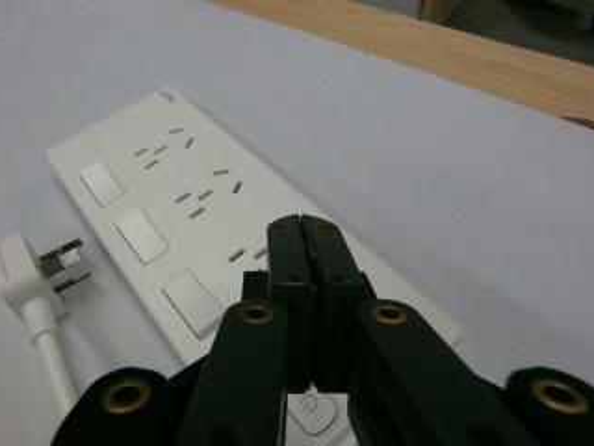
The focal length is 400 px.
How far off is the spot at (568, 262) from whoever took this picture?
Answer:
19.3 cm
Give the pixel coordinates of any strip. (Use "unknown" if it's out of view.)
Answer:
(179, 210)
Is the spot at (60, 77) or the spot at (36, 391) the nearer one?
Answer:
The spot at (36, 391)
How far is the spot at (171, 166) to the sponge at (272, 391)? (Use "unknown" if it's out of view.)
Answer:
unknown
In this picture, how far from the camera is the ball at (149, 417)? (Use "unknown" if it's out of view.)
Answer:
unknown
